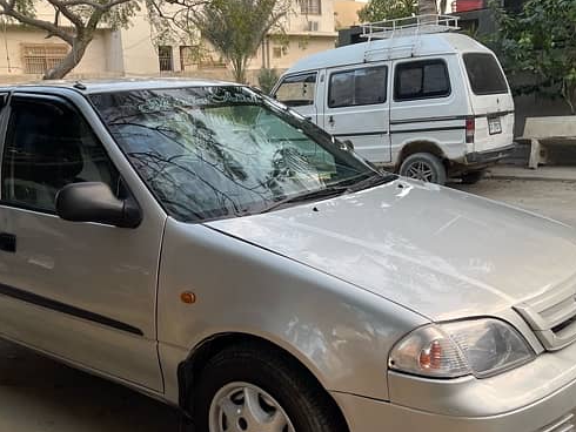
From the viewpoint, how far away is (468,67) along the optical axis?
10362 millimetres

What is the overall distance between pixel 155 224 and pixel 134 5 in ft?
55.4

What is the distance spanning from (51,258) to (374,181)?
1.65 metres

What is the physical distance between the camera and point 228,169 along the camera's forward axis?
3574 mm

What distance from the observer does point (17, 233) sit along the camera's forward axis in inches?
149

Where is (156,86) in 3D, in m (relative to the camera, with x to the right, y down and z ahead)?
(-0.68, -0.67, 4.01)

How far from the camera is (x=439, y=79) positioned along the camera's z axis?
10.4 metres

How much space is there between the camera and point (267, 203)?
3.41m

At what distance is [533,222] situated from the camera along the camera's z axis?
144 inches

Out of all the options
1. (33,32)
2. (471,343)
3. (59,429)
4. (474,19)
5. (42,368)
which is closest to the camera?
(471,343)

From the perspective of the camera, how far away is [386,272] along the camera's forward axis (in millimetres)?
2779

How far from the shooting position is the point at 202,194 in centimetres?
337

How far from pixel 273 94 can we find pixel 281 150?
7.88 meters

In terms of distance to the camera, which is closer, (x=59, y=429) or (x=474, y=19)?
(x=59, y=429)

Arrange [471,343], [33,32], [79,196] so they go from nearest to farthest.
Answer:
[471,343] < [79,196] < [33,32]

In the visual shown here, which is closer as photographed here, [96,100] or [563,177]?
[96,100]

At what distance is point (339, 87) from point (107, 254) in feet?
27.5

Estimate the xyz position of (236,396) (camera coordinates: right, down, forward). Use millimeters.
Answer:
(-199, 702, 3002)

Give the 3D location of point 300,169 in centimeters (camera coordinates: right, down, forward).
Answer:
(6, -23, 385)

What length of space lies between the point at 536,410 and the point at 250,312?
3.37 ft

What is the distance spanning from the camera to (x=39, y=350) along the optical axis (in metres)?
3.89

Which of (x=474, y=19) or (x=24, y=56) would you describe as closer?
(x=474, y=19)

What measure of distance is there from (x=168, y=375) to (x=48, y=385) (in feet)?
5.65
